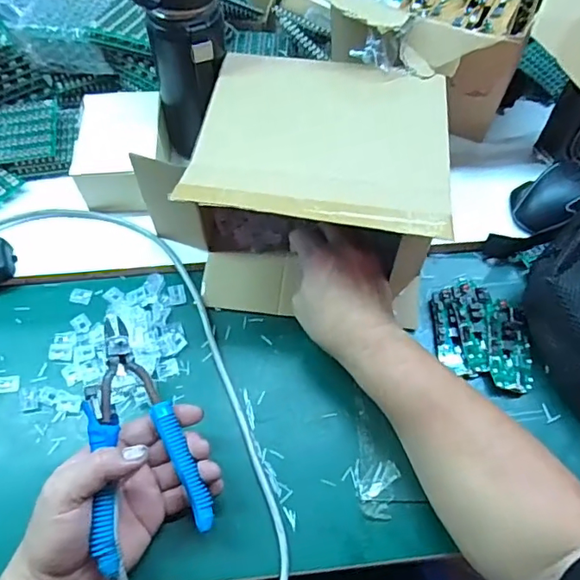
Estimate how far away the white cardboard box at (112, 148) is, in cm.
59.0
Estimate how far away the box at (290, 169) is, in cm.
52.6
